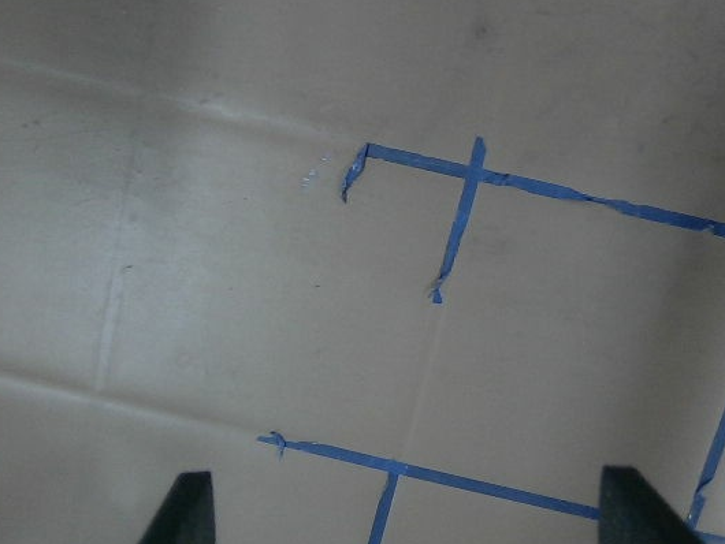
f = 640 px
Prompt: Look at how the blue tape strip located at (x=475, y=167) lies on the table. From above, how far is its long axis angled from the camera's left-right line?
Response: 75°

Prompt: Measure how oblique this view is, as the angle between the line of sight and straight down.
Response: 11°

